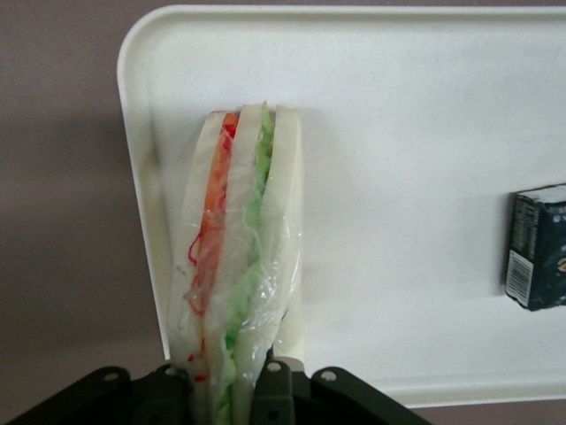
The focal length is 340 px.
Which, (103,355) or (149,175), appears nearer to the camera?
(149,175)

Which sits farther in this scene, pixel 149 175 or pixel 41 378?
pixel 41 378

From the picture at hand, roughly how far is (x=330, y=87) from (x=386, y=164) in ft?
0.179

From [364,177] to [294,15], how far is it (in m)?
0.094

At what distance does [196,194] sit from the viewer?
5.67 inches

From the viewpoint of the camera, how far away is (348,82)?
0.184 m

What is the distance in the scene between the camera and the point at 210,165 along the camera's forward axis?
152 mm

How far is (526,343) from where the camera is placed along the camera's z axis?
9.84 inches

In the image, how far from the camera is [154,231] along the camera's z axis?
0.678ft

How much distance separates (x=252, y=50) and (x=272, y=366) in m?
0.150

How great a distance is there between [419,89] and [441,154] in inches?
1.56

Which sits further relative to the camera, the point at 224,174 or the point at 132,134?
the point at 132,134

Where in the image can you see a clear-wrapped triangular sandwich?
(236, 257)

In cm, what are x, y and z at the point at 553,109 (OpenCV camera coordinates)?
(15.2, -6.1, 19.4)

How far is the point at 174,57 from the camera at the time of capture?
176mm

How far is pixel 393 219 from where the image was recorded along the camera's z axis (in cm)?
21.2

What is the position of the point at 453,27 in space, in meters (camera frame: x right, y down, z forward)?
(0.088, -0.099, 0.178)

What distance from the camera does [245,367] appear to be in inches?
4.52
